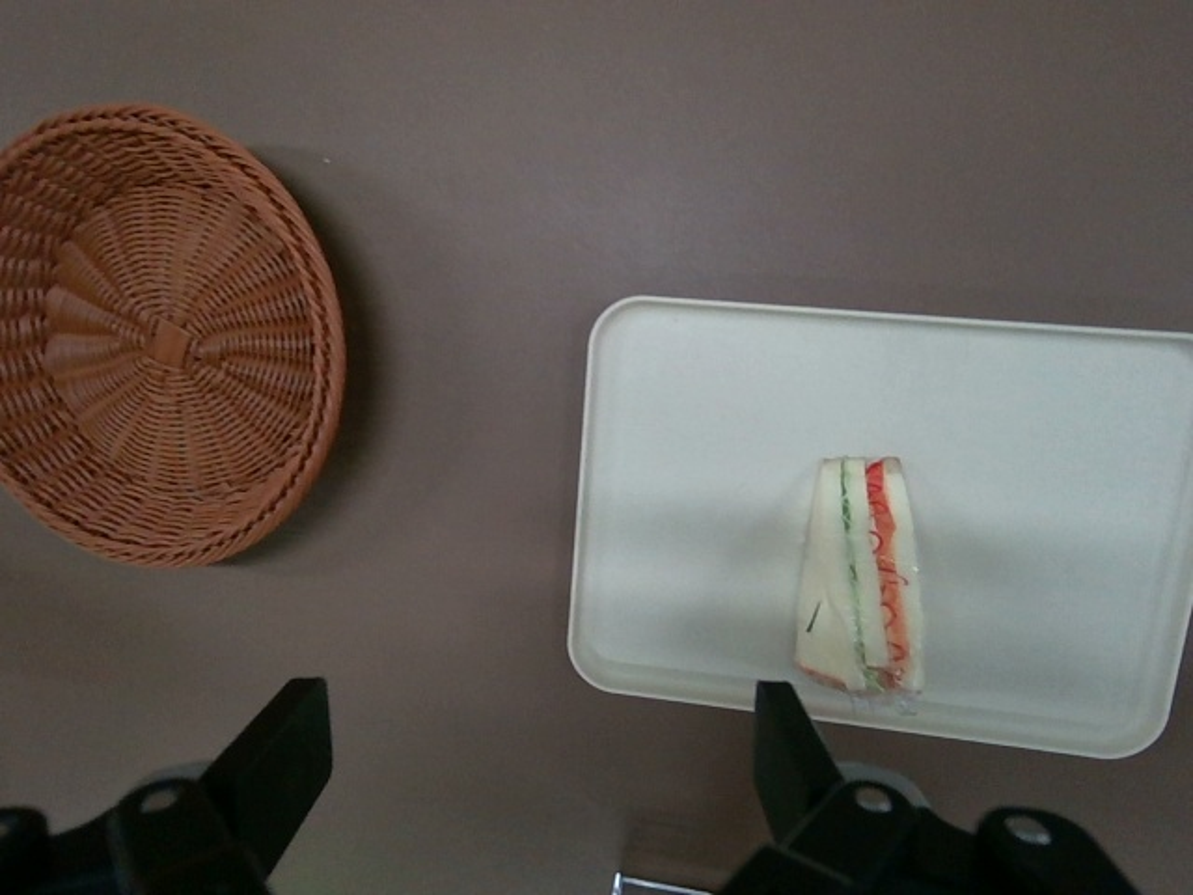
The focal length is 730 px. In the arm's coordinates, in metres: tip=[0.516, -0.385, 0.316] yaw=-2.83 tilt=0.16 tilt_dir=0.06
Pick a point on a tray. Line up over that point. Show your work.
Tray: pixel (709, 467)
Going straight down, the gripper lands at: (657, 476)
Offset right in the image: about 0.034 m
Offset up in the image: about 0.007 m
Image right, in the arm's axes = (cos(yaw), sin(yaw)) = (cos(-2.83), sin(-2.83)) = (-0.952, -0.307)
Image up, in the arm's axes = (-sin(yaw), cos(yaw)) = (0.307, -0.952)
Move = offset right * image right + offset up * image up = 0.034 * (-0.952, -0.307) + 0.007 * (0.307, -0.952) = (-0.030, -0.017) m
Target = tip + move = (0.516, -0.385) + (-0.030, -0.017) = (0.486, -0.402) m
Distance to move = sqrt((-0.030)^2 + (-0.017)^2) = 0.034 m
Lined up before moving (within 0.02 m)? 0.034 >= 0.02, so no
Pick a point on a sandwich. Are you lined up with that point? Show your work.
Sandwich: pixel (860, 578)
Going straight down, the gripper lands at: (657, 476)
Offset right in the image: about 0.120 m
Offset up in the image: about -0.048 m
Image right, in the arm's axes = (cos(yaw), sin(yaw)) = (cos(-2.83), sin(-2.83)) = (-0.952, -0.307)
Image up, in the arm's axes = (-sin(yaw), cos(yaw)) = (0.307, -0.952)
Move = offset right * image right + offset up * image up = 0.120 * (-0.952, -0.307) + (-0.048) * (0.307, -0.952) = (-0.129, 0.009) m
Target = tip + move = (0.516, -0.385) + (-0.129, 0.009) = (0.387, -0.376) m
Distance to move = sqrt((-0.129)^2 + 0.009^2) = 0.129 m
Lined up (within 0.02 m)? 0.129 >= 0.02, so no
